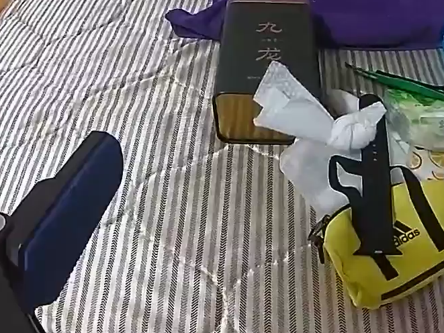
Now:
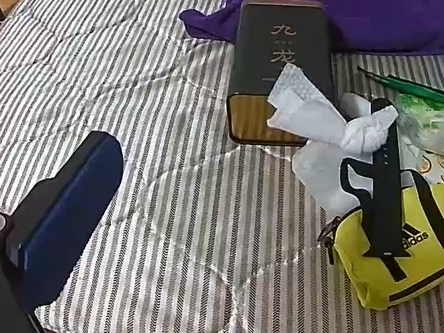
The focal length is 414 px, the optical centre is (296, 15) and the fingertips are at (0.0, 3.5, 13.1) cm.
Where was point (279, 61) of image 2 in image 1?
[264, 59]
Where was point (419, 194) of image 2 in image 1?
[409, 191]
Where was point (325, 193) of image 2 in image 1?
[315, 191]
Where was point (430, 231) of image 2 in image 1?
[421, 228]
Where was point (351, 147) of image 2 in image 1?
[339, 144]
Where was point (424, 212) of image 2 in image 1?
[415, 209]
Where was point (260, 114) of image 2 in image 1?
[247, 113]
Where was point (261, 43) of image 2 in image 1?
[247, 42]
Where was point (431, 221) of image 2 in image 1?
[422, 217]
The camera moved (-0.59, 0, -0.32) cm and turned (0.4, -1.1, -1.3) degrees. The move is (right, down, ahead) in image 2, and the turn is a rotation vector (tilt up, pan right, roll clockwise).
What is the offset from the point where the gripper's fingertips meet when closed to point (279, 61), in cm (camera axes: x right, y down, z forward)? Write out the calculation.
Match in image 1: (264, 59)
Lens distortion: small
With the camera's turn undone = (264, 59) rotated by (-0.4, 1.1, 1.3) degrees = (271, 61)
Parallax in x = 271 - 279 = -8 px, too small to triangulate
Depth ~ 31.7 cm
Right of the camera = (x - centre x) * depth / focal length = (279 - 296) * 31.7 / 414 = -1.3 cm
Down from the camera = (y - centre y) * depth / focal length = (61 - 15) * 31.7 / 414 = 3.5 cm
Offset = (right, down, depth) - fingertips = (-1.3, 3.5, 31.7) - (0.0, 3.5, 13.1) = (-1.3, 0.0, 18.6) cm
Would the fingertips close on that exact spot? no
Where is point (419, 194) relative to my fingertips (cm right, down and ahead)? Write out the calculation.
Match in image 1: (409, 191)
Lens distortion: too large to triangulate
Depth ~ 26.8 cm
Right of the camera ~ 8.8 cm
Down from the camera ~ 12.8 cm
Offset = (right, down, depth) - fingertips = (8.8, 12.8, 26.8) - (0.0, 3.5, 13.1) = (8.8, 9.3, 13.7) cm
Would the fingertips close on that exact spot? no
